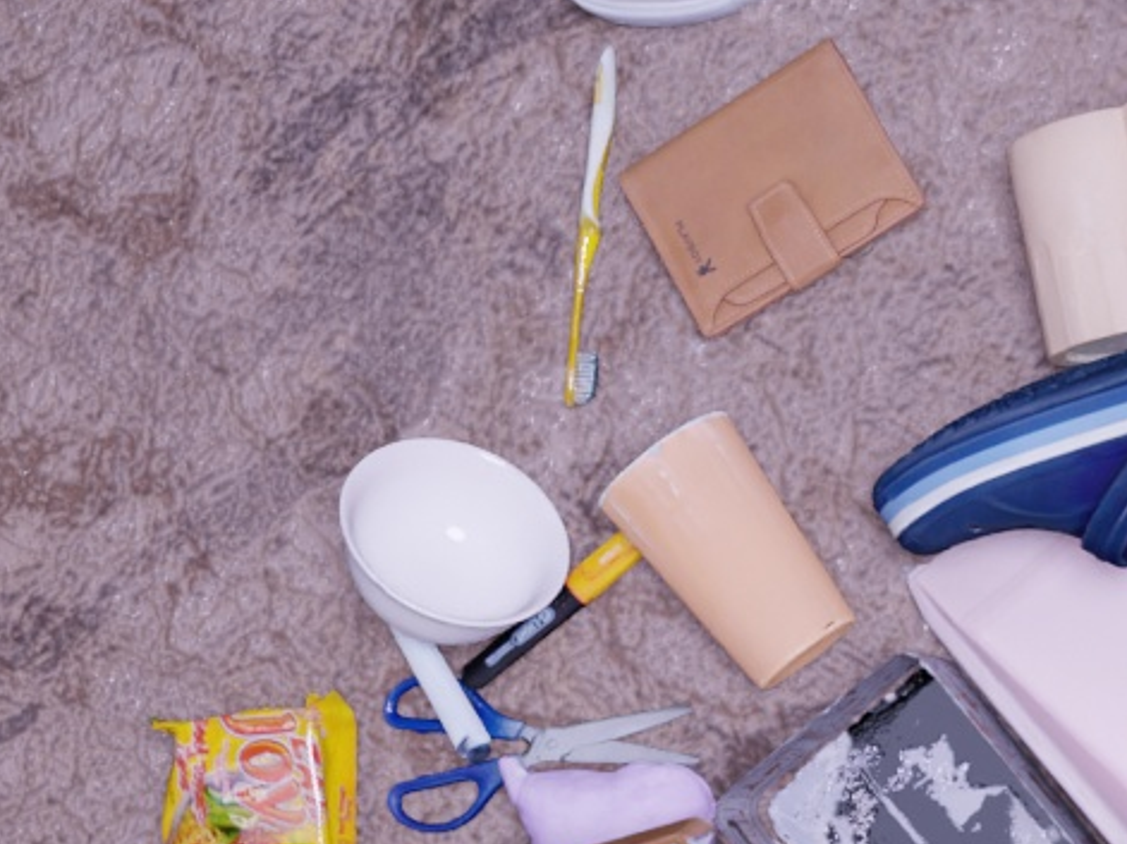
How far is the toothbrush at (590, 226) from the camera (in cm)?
114.0
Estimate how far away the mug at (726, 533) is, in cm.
107.4
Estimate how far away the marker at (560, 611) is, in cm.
112.0
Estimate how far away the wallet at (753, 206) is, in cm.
110.9
